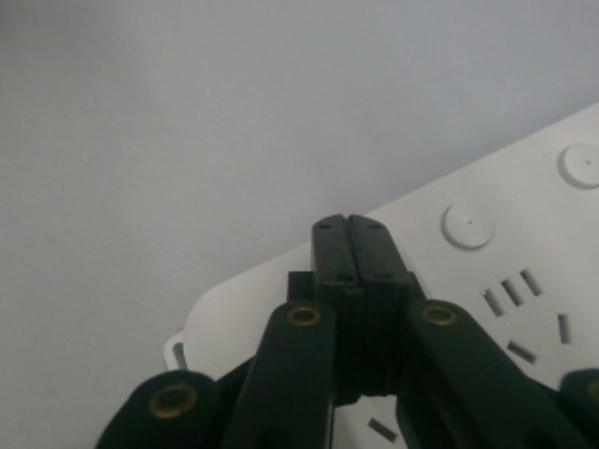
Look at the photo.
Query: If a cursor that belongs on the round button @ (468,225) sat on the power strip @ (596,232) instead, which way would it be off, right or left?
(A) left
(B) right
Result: B
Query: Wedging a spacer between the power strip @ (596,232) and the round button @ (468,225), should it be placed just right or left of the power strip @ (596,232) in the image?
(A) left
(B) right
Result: A
